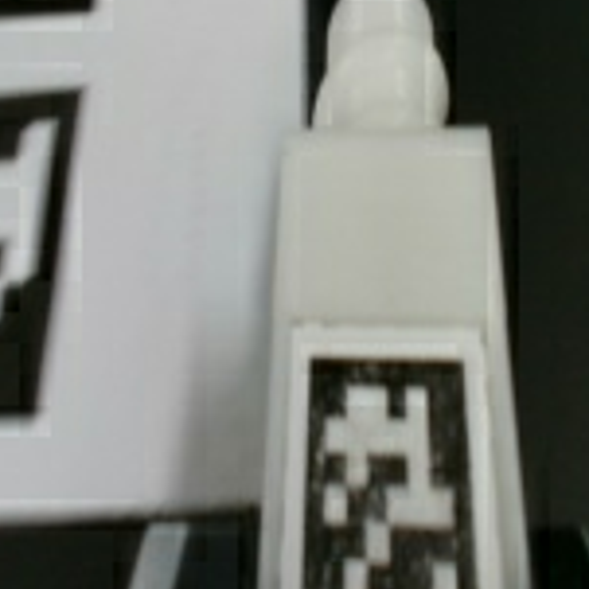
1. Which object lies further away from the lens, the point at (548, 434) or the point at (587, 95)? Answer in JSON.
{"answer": "point at (587, 95)"}
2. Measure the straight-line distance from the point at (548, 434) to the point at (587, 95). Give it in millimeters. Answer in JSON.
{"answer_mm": 49}
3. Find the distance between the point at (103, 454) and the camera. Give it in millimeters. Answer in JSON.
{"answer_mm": 116}
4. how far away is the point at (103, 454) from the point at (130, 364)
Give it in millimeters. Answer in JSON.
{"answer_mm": 11}
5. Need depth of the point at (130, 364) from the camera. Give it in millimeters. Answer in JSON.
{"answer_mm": 121}
